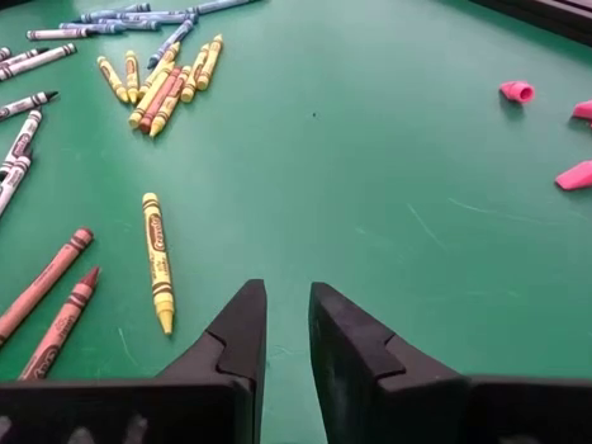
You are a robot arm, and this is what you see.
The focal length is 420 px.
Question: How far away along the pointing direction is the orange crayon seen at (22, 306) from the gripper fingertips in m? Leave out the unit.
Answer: 0.085

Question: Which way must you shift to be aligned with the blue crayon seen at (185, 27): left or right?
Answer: left

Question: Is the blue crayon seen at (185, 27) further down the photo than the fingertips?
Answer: no

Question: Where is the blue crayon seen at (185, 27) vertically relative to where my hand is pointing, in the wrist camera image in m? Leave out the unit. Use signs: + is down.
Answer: -0.105

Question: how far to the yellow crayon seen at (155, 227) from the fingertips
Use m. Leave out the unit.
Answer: 0.140

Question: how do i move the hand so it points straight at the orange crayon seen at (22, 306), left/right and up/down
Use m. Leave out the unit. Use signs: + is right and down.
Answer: (-0.125, 0.050)

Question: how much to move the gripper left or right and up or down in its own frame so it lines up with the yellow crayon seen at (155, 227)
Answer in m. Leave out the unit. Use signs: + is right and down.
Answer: (-0.064, 0.022)

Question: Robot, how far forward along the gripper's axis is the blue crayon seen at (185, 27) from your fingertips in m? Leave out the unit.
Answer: 0.375

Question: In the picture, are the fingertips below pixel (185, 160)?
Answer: yes

